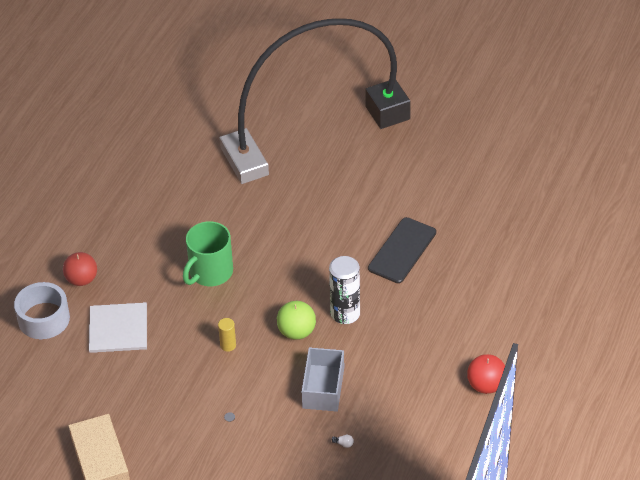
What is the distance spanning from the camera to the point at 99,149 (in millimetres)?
3803

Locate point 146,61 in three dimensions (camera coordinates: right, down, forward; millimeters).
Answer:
(-353, -363, 3964)

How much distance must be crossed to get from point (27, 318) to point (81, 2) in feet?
2.92

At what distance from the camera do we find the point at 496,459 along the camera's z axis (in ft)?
9.59

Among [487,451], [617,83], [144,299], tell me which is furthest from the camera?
[617,83]

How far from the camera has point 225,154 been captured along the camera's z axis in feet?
12.38

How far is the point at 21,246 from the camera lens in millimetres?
3642

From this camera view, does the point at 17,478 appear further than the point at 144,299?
No

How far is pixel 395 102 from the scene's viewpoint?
149.26 inches

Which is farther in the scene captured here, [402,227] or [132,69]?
[132,69]

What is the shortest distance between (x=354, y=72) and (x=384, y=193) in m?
0.34

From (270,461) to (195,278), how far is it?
41.4cm

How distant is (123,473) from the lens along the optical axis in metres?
3.26

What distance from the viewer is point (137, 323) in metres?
3.50

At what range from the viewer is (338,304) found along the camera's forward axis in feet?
11.34

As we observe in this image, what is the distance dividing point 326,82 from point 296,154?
207 mm

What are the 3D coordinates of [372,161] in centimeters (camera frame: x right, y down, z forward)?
(10.1, -15.2, 376.4)

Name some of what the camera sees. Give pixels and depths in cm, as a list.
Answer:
- tray (323, 379): 341.6 cm
- cylinder (227, 334): 342.8 cm
